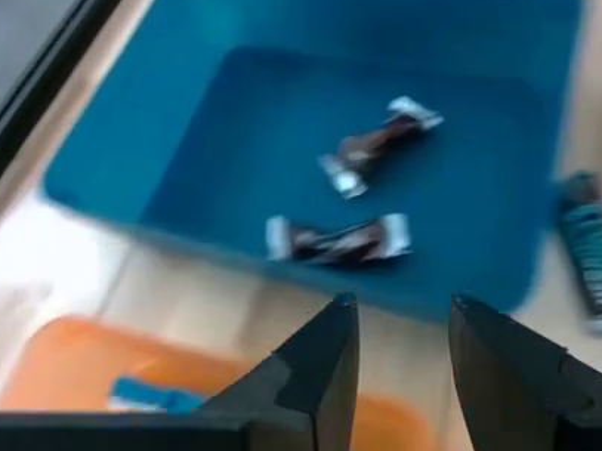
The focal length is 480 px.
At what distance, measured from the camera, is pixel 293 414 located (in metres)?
0.057

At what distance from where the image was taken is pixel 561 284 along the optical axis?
0.761ft

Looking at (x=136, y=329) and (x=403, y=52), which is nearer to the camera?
(x=136, y=329)

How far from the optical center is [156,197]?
33.1cm

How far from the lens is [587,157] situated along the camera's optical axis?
256mm

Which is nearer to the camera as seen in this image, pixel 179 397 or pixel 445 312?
pixel 445 312

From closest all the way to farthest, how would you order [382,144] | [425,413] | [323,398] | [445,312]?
[323,398] < [445,312] < [425,413] < [382,144]

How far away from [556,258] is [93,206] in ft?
0.861

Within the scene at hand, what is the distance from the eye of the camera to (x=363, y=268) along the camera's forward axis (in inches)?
10.48

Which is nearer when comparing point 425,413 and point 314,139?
point 425,413

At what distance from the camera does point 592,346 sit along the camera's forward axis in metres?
0.216

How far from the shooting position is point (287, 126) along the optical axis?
0.326 metres

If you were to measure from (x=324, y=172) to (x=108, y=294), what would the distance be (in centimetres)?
15.3

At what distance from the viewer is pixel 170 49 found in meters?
0.328

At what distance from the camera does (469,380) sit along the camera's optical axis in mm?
86

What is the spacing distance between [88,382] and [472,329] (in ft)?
0.746

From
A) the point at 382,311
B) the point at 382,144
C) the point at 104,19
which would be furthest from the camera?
the point at 104,19

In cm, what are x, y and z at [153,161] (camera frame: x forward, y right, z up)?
(33.0, -9.6, 4.2)

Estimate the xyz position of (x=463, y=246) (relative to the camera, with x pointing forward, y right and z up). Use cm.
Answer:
(25.6, 9.0, -1.1)

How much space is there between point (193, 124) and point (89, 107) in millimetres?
79

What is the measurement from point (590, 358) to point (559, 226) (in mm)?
68

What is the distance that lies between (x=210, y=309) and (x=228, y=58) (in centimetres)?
19.2

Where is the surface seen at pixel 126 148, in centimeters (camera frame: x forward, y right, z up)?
(31.0, -10.6, 4.7)
